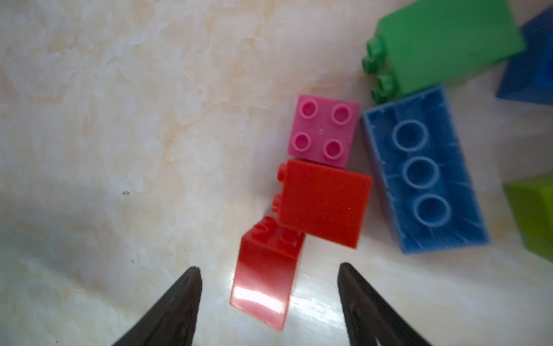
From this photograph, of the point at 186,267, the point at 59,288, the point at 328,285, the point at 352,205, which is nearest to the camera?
the point at 352,205

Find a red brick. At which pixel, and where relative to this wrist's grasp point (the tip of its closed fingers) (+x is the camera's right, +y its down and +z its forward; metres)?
(266,278), offset (-0.002, 0.005, 0.007)

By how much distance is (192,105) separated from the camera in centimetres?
15.0

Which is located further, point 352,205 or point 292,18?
point 292,18

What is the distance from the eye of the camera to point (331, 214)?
8.9cm

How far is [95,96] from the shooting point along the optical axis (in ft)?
0.610

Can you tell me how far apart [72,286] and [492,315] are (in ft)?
1.140

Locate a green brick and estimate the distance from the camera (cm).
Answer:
(443, 45), 7.4 cm

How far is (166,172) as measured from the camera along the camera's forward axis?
0.529 ft

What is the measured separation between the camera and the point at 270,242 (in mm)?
104

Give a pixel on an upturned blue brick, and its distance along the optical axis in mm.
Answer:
(424, 170), 87 mm

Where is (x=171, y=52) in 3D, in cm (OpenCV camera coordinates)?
(-7.8, -8.4, 15.4)

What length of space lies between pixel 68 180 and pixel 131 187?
94 mm

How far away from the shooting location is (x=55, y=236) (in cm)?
21.7

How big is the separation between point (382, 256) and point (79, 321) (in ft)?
1.004

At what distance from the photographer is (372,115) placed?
91 millimetres

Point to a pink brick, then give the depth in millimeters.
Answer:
[324,130], 100 millimeters

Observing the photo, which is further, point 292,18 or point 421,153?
point 292,18

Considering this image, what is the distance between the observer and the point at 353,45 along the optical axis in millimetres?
111

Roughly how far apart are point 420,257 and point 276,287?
0.080m

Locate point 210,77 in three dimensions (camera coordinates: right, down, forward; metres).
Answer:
(-0.044, -0.061, 0.144)
